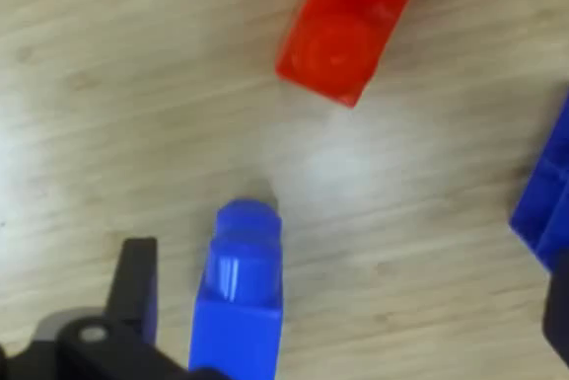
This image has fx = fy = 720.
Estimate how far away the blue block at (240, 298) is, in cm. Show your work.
True size ≈ 2.9 cm
Edge pixels: (197, 293), (283, 304)
Size in the image = √((283 - 197)² + (304 - 293)²) = 87 px
Depth = focal length · true size / size in the image = 720 · 2.9 / 87 = 24.0 cm
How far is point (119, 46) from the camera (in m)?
0.29
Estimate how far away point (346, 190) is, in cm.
30.1
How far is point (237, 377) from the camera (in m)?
0.25
